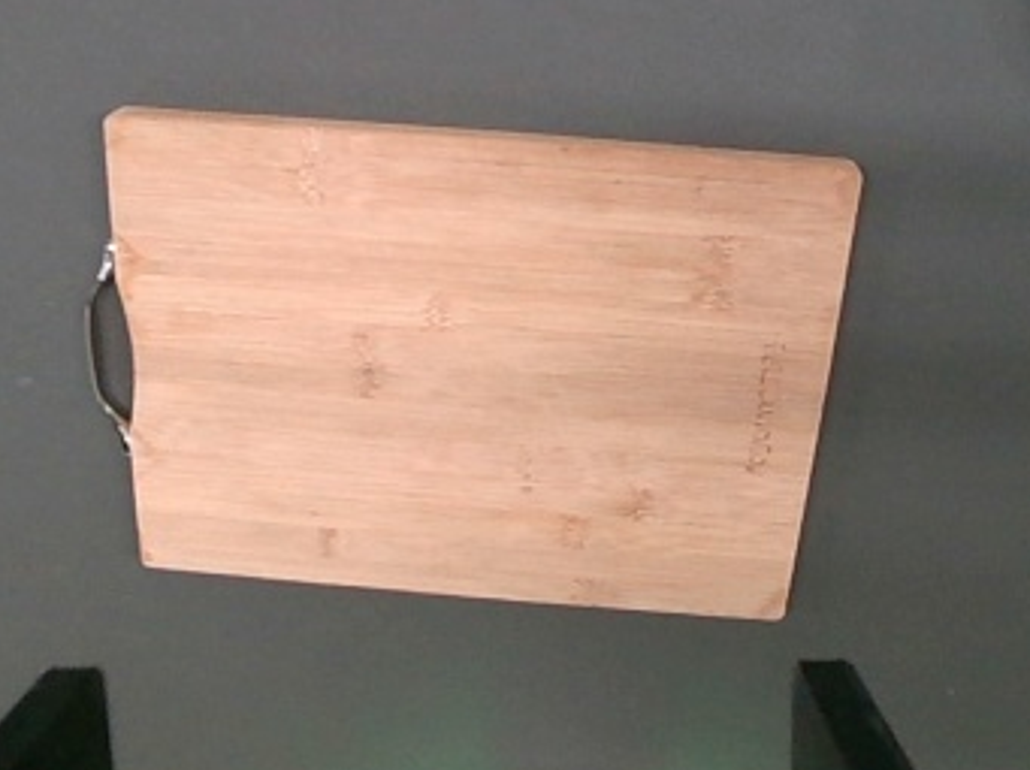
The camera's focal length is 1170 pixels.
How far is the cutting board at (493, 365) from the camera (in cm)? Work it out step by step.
True size ≈ 32.8 cm
Endpoints: (128, 339), (827, 390)
Apparent size = √((827 − 128)² + (390 − 339)²) = 701 px
Depth = focal length × true size / apparent size = 1170 × 32.8 / 701 = 54.7 cm
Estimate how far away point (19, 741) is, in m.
0.128
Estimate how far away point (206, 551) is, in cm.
59.7
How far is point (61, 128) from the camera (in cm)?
52.6
